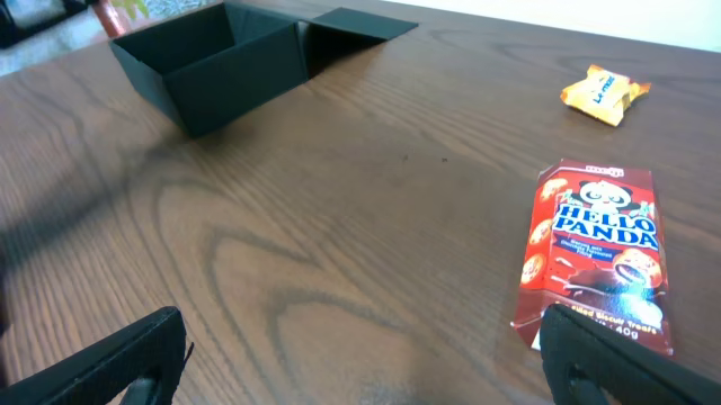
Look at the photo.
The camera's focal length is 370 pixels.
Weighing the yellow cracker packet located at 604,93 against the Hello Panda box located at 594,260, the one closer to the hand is the Hello Panda box.
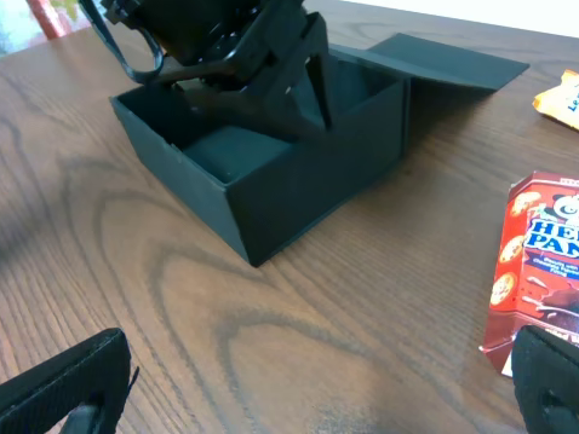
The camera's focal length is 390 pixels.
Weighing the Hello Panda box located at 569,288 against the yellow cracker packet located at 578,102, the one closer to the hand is the Hello Panda box.
